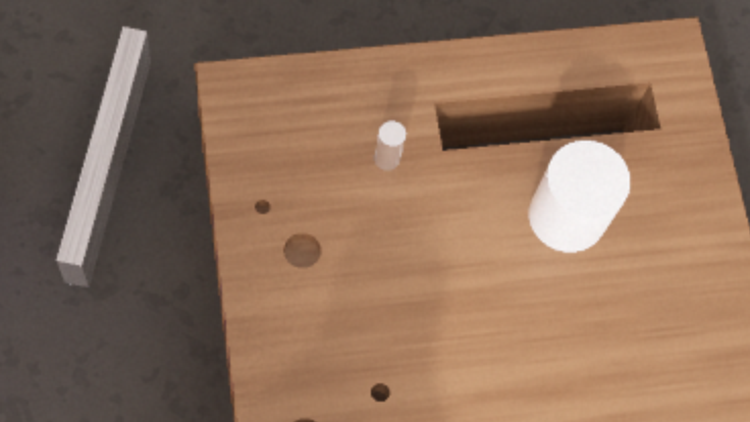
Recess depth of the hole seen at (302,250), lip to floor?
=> 0.2 inches.
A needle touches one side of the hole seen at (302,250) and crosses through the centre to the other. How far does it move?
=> 0.5 inches.
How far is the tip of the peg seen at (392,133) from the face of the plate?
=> 0.7 inches.
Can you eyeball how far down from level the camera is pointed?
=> 66 deg.
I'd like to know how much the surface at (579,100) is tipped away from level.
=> 90 deg.
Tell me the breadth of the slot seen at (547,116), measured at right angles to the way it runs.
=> 0.7 inches.
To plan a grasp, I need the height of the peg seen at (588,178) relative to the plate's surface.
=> 1.1 inches.
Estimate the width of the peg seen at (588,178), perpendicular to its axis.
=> 1.0 inches.
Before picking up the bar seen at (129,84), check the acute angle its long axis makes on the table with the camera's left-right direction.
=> 79 deg.
